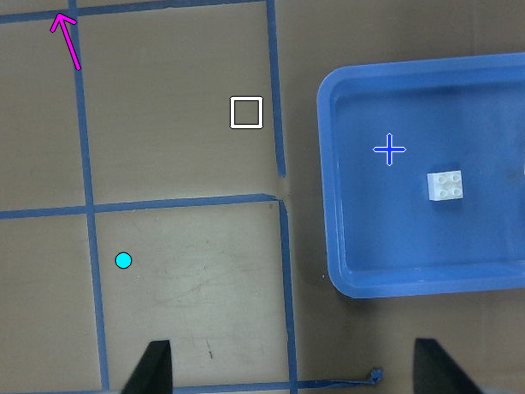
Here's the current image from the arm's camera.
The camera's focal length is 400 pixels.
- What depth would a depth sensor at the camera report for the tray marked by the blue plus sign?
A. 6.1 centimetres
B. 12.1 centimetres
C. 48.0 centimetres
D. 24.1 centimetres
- C.
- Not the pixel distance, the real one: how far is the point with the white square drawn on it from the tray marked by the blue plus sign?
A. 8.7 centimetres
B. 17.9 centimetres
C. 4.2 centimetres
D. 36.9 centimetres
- B.
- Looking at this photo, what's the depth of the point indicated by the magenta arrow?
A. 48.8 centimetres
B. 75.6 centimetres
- A.
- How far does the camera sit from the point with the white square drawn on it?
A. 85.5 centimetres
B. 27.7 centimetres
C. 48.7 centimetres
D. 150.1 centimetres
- C.
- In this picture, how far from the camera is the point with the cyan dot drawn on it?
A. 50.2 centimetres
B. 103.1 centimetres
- A.
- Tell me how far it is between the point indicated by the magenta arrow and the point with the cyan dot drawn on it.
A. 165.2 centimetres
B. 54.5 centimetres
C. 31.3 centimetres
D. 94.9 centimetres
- C.
